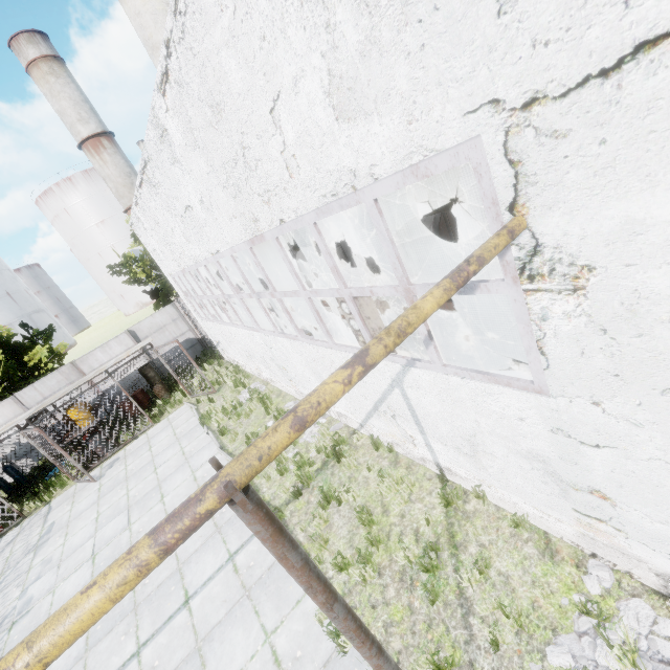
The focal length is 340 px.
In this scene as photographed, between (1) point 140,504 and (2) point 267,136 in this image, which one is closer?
(2) point 267,136

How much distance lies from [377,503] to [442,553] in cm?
153

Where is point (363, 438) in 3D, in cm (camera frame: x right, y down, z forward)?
(70, 250, 812)

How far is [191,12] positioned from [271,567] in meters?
8.43

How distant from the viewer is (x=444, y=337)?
15.6 feet

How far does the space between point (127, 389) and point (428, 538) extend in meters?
19.2

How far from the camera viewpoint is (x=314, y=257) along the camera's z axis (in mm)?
15664

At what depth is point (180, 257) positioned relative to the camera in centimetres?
1170

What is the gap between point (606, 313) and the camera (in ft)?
8.02

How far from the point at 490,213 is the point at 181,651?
26.3ft

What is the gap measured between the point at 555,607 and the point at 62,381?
21742 mm

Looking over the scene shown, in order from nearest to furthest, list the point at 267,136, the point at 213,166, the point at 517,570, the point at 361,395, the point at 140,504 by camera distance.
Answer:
1. the point at 267,136
2. the point at 517,570
3. the point at 213,166
4. the point at 361,395
5. the point at 140,504

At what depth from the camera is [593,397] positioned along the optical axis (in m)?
2.94

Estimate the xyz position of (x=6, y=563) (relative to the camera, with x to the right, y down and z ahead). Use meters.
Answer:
(-10.52, 7.33, 10.73)

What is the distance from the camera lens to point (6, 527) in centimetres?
1306

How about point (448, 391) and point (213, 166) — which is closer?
point (448, 391)

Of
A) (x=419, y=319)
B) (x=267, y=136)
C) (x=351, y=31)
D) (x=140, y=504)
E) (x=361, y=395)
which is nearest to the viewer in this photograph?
(x=419, y=319)

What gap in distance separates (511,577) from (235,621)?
455 cm

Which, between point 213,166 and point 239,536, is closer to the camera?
point 213,166

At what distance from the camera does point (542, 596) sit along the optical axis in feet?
13.5

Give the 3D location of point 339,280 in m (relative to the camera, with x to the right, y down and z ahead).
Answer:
(0.07, -0.81, 4.95)

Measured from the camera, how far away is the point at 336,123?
10.6 ft

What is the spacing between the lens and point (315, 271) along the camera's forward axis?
1593 cm
